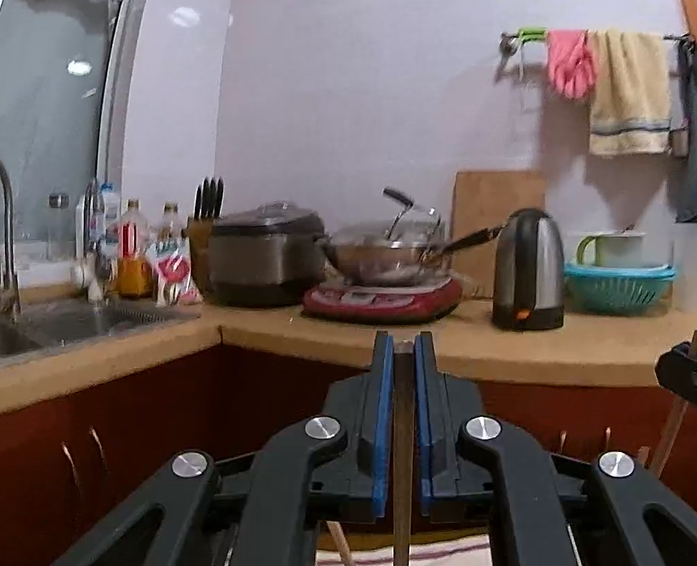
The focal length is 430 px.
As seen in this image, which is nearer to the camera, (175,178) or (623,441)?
(623,441)

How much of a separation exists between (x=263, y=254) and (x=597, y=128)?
899 mm

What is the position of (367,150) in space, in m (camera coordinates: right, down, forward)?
(0.054, -0.411, 1.279)

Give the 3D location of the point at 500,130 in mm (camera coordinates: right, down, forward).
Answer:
(424, -426, 1089)

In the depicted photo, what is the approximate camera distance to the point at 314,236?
3.515 ft

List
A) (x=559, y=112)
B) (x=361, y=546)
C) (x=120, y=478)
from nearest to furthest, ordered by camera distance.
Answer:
(x=361, y=546) → (x=120, y=478) → (x=559, y=112)

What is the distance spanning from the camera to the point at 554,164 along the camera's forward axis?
40.74 inches

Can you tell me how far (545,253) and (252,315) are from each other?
0.633 metres

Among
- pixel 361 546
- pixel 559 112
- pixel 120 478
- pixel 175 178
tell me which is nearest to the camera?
pixel 361 546

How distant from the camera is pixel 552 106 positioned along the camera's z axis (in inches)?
39.84

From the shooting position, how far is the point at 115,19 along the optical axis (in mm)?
1168

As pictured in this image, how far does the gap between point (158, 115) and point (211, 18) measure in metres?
0.509

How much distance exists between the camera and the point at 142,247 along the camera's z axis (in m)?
1.076

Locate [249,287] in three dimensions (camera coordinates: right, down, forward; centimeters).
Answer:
(-23.4, 1.2, 98.6)

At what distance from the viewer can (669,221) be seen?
2.955ft

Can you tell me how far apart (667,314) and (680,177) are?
0.418 metres

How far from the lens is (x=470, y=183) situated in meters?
1.127

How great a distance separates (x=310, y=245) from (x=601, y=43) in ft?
3.089

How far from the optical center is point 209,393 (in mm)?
847

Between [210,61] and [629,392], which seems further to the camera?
[210,61]

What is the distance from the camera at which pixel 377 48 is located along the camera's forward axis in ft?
4.019

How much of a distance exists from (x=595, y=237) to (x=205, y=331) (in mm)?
873

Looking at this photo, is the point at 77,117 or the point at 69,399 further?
the point at 77,117
